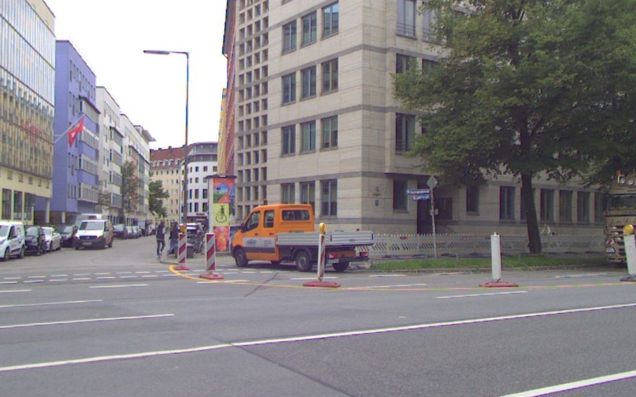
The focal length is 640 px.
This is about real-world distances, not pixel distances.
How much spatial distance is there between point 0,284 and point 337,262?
41.6 feet

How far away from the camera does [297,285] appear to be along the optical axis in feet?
47.5

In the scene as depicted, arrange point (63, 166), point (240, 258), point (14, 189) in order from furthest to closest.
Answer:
point (63, 166) → point (14, 189) → point (240, 258)

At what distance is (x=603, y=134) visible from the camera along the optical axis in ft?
92.7

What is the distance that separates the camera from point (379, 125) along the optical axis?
1354 inches

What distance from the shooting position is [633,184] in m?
27.3

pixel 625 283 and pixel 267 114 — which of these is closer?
pixel 625 283

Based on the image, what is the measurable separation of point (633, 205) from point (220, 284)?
19.1 metres

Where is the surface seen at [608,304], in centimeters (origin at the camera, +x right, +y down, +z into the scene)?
(479, 171, 1144)

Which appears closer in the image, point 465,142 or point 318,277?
point 318,277

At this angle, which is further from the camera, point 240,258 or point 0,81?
point 0,81

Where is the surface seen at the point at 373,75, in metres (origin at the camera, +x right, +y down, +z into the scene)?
(2.74, -6.13, 34.15)

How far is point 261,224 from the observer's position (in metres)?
23.7

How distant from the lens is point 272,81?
39.8 m

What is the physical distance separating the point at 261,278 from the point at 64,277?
5.04 meters

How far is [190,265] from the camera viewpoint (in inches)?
814

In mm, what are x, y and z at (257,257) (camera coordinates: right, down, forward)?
(-2525, 2307, 25957)

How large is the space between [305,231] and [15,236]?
628 inches

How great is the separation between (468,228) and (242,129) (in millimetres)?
15727

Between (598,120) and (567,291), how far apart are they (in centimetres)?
1641

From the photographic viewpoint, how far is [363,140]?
33.7 meters

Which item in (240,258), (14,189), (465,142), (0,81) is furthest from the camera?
(14,189)

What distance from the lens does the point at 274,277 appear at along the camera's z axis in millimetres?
16591
